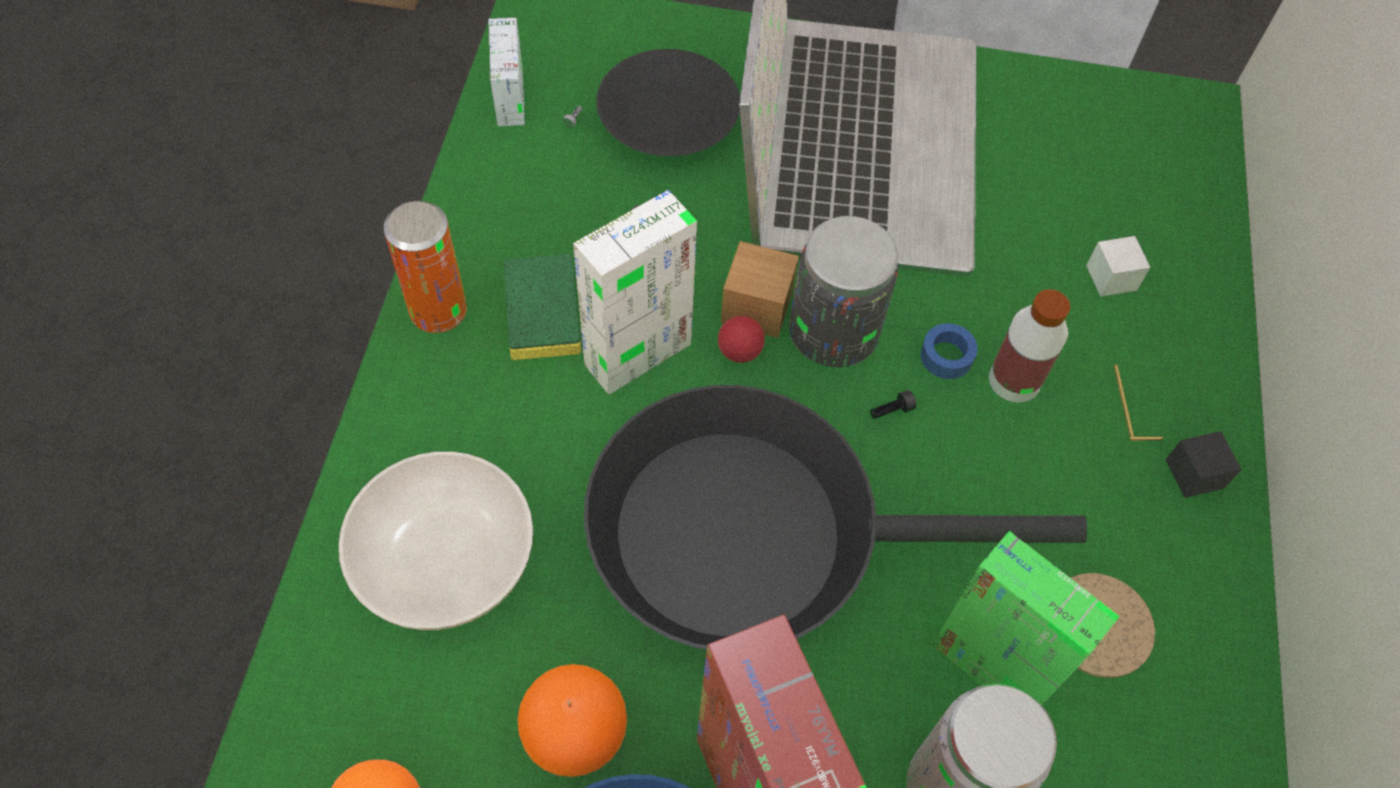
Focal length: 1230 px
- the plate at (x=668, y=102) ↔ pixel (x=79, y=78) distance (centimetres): 158.1
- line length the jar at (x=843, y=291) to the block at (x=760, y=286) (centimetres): 10.3
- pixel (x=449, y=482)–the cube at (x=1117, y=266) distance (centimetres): 64.6
